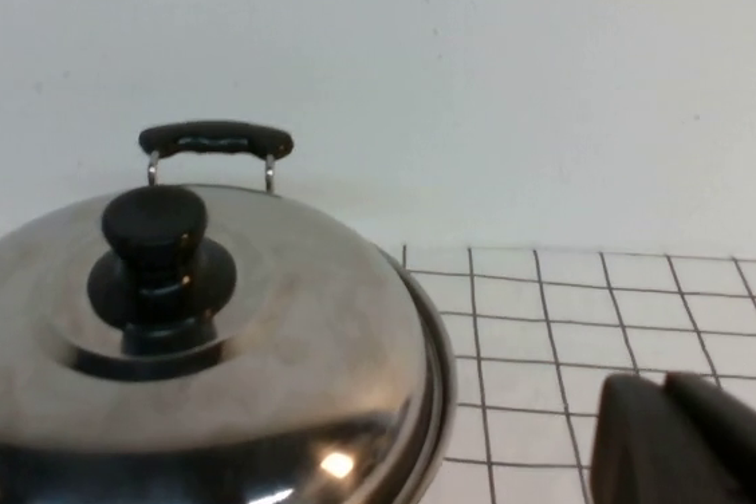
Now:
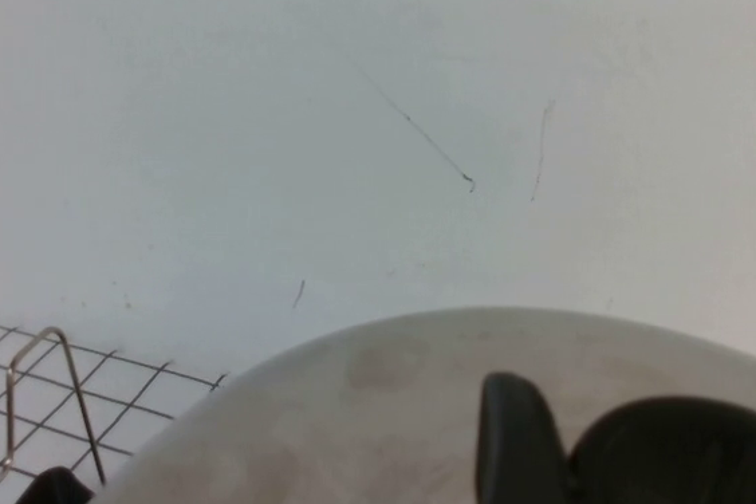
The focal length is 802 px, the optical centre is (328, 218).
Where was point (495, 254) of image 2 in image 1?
[128, 48]
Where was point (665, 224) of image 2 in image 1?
out of view
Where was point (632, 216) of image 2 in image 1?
out of view
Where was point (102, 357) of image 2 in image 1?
out of view
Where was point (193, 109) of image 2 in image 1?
out of view
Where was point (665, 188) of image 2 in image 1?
out of view
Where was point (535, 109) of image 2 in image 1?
out of view
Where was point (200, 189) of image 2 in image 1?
out of view
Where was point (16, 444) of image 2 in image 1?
out of view
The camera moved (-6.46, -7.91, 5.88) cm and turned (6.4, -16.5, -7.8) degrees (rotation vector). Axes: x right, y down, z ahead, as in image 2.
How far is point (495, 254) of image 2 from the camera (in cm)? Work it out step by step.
Same point in image 1: (128, 48)
Lens distortion: small
Corrected for the turn = (128, 48) rotated by (-6.4, 16.5, 7.8) degrees = (382, 134)
Shift in y = 134 − 254 = -120 px
Pixels from centre = 134 − 218 = -84 px
Depth = (focal length × move down − pixels from centre × move ahead) / shift = (802 × (-7.91) − (-84) × 5.88) / (-120) = (-6343.82 − (-493.92)) / (-120) = -5849.9 / (-120) = 48.7 cm
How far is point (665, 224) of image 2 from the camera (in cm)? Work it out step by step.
Same point in image 1: out of view, so can't triangulate
Depth ≈ 44.5 cm
